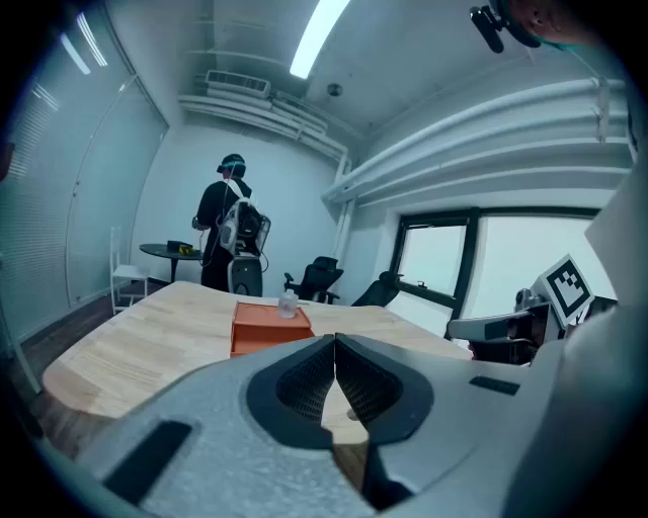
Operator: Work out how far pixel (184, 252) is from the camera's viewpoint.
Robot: around 128.8 cm
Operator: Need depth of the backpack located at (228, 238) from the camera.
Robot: around 90.9 cm
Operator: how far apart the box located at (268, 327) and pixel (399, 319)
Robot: around 86.6 cm
